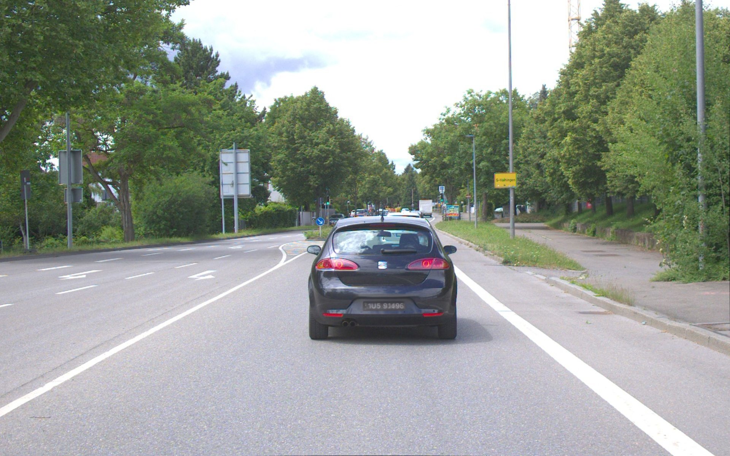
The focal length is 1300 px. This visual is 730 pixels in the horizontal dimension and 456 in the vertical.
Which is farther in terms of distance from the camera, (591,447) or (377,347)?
(377,347)

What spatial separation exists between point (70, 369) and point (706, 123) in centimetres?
1533

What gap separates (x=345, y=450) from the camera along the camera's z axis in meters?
8.36

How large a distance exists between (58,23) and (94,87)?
4.45 m

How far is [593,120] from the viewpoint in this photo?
6285 centimetres

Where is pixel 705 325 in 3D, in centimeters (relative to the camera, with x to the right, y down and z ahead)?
(428, 126, 1625)

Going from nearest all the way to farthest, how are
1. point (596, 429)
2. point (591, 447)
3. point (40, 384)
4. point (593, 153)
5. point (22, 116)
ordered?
point (591, 447)
point (596, 429)
point (40, 384)
point (22, 116)
point (593, 153)

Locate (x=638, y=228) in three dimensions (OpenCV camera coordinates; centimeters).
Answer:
(1458, 29, 6888)

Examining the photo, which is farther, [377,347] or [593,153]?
[593,153]

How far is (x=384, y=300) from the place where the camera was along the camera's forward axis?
1407cm

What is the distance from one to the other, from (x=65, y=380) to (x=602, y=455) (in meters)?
5.63

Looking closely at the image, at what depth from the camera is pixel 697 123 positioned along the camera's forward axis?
79.9 ft

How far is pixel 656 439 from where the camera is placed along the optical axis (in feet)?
28.5

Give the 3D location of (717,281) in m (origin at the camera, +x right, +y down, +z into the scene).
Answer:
(6.42, 1.05, 23.55)

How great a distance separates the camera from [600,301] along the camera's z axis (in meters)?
21.9

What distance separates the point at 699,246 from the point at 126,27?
29402 millimetres

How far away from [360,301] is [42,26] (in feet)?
99.8

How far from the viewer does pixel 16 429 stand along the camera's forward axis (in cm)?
919

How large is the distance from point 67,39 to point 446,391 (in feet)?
112

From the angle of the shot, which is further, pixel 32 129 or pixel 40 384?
pixel 32 129

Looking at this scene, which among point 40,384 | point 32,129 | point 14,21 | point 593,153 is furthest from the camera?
point 593,153

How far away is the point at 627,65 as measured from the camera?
6388cm

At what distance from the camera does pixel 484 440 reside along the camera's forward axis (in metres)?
8.87
